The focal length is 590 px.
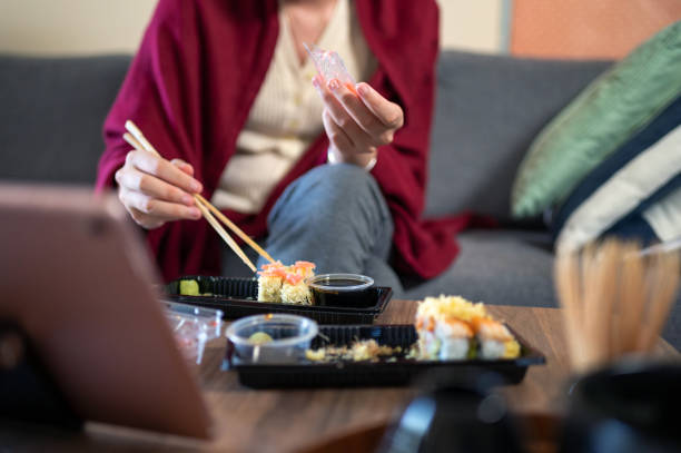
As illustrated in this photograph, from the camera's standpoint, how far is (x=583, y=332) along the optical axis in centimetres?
45

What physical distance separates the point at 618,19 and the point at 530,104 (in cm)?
52

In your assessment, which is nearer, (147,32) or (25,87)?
(147,32)

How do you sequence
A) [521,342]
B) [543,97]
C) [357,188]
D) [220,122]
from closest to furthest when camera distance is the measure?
1. [521,342]
2. [357,188]
3. [220,122]
4. [543,97]

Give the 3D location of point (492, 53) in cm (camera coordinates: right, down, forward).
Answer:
(49, -56, 191)

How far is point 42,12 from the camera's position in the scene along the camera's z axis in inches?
86.0

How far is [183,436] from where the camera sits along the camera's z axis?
18.0 inches

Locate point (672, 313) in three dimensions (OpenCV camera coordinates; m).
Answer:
(0.62, 0.16, 1.11)

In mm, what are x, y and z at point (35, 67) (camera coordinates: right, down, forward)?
(-988, -515, 1907)

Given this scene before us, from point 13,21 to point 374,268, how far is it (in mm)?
1870

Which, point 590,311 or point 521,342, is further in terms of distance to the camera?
point 521,342

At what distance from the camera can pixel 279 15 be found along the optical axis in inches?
56.3

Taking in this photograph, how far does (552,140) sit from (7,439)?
4.64 ft

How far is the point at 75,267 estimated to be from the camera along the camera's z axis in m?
0.37

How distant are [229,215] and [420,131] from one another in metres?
0.53

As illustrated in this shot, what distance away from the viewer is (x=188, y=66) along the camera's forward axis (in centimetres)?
130

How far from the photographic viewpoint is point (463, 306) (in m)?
0.62

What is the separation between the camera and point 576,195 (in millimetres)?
1394

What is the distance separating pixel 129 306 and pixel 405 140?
113 cm

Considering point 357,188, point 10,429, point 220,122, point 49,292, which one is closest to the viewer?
point 49,292

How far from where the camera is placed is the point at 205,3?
132 centimetres

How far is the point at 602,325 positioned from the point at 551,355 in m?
0.24
